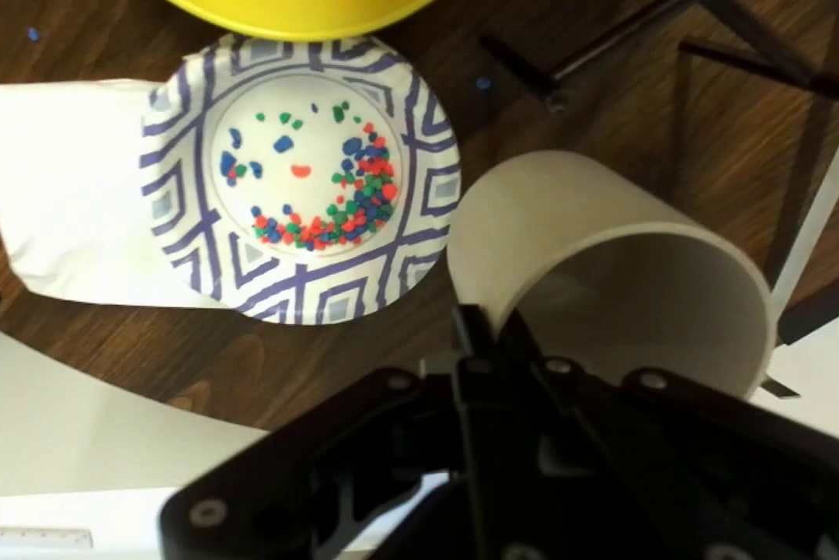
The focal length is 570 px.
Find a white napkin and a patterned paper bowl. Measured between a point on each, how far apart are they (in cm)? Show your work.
White napkin: at (65, 187), depth ≈ 29.9 cm
Patterned paper bowl: at (423, 257), depth ≈ 29.6 cm
Gap across the image ≈ 19.1 cm
Depth gap = 29.9 − 29.6 = 0.3 cm
Straight-line distance = √(gap across the image² + depth gap²) = √(19.1² + 0.3²) = 19.1 cm
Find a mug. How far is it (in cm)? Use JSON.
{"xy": [655, 302], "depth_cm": 20.5}
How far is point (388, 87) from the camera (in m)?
0.253
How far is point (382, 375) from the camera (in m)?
0.120
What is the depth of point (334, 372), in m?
0.377
